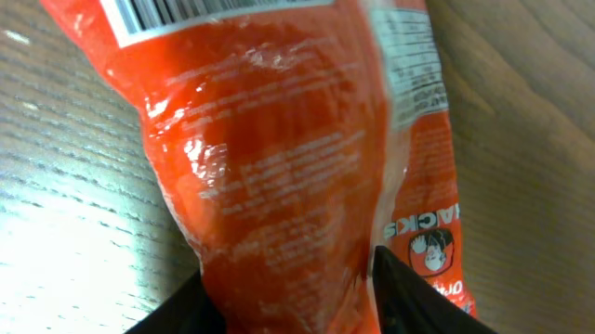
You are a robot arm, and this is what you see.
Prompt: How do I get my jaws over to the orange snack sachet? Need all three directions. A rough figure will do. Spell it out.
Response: Left by zero centimetres, up by six centimetres, back by zero centimetres

